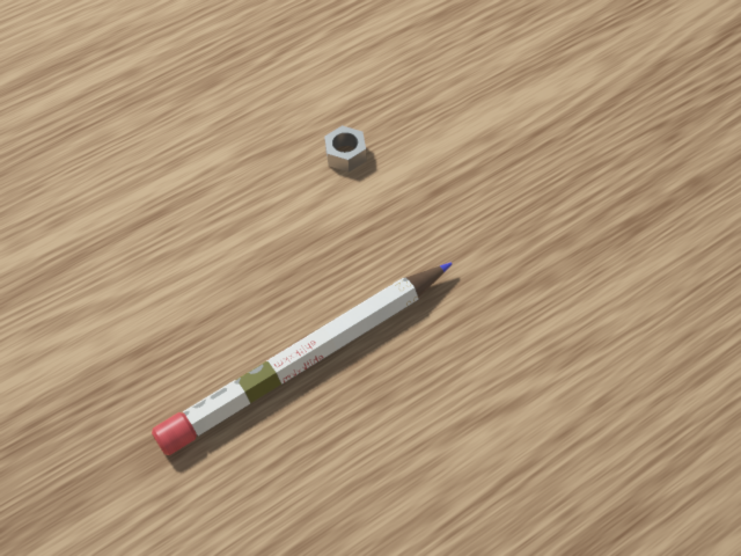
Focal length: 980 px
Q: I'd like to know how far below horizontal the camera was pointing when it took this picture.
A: About 58°.
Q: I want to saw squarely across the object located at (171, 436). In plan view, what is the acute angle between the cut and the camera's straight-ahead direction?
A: About 35°.
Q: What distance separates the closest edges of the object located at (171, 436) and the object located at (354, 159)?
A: About 4.8 cm.
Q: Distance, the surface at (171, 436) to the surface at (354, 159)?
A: About 11.0 cm.
